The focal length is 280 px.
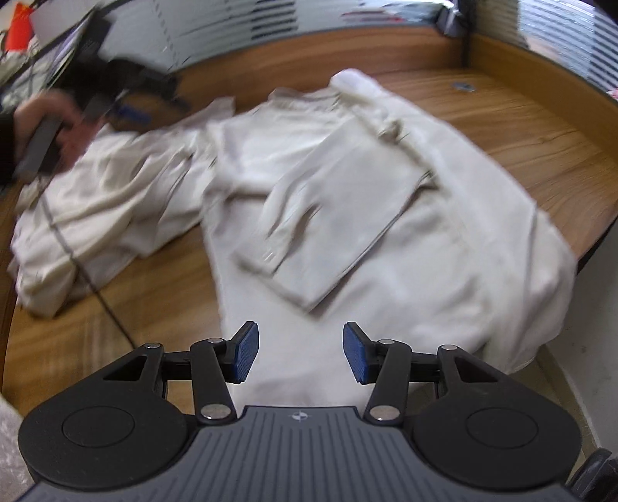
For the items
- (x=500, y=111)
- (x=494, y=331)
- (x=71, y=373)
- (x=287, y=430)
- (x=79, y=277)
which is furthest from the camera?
(x=500, y=111)

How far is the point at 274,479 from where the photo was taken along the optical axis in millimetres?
39

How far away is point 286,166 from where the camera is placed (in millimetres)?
370

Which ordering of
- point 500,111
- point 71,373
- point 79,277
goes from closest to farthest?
point 71,373 < point 79,277 < point 500,111

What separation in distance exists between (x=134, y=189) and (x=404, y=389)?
450 millimetres

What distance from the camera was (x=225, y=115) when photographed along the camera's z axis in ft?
1.79

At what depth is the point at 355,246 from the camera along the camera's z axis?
260mm

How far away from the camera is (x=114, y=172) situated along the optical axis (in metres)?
0.39

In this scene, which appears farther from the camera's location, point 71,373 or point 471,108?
point 471,108

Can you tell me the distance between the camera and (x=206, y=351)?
8.8 centimetres

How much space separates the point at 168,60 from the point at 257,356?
589mm

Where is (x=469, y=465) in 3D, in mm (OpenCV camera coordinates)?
(32, 38, 37)

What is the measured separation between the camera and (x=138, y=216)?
0.34m

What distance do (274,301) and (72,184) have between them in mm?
419

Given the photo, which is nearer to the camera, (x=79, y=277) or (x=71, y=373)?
(x=71, y=373)

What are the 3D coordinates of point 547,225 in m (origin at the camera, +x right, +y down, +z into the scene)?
(0.280, -0.039, 0.236)

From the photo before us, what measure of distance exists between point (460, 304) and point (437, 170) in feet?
0.56

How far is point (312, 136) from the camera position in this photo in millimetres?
417

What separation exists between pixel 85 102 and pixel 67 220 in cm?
22.6

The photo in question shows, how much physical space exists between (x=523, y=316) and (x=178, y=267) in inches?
14.01

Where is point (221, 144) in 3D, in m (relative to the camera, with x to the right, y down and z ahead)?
(-0.122, -0.182, 0.423)

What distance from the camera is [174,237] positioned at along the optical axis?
0.34 m

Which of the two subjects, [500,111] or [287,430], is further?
[500,111]
